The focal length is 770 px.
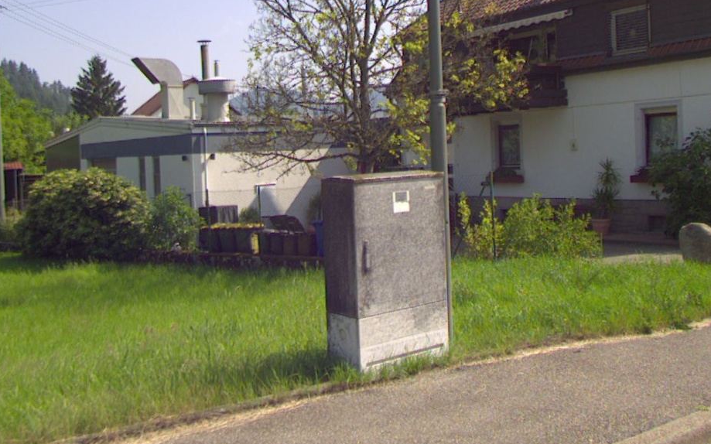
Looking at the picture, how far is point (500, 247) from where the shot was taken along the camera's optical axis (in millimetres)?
14027

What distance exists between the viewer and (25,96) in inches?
2065

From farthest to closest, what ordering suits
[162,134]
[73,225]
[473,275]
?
[162,134]
[73,225]
[473,275]

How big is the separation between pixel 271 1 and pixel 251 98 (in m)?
4.13

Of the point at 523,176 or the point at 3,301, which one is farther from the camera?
the point at 523,176

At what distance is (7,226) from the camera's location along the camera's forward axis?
27695 mm

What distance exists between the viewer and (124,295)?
541 inches

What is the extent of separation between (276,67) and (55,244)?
9.79m

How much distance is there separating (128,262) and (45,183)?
460 cm

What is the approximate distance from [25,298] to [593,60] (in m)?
15.7

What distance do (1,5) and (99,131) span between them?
7.30 metres

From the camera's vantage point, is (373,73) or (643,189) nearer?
(373,73)

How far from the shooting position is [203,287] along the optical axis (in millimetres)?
15257

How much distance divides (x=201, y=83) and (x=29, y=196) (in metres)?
7.51

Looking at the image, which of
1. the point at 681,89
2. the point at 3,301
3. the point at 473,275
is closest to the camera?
the point at 473,275

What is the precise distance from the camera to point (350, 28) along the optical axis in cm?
1407

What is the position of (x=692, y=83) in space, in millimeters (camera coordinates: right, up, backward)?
(8372, 3372, -19865)

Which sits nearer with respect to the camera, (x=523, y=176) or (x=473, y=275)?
(x=473, y=275)

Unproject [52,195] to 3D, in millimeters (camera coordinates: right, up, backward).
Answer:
(-8989, 728, -22023)

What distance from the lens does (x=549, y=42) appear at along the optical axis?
24699 millimetres

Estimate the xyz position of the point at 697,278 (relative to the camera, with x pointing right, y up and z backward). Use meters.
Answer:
(3.54, -0.54, -8.47)

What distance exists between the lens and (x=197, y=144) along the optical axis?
88.3ft

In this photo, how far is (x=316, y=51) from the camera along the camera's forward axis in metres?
16.7
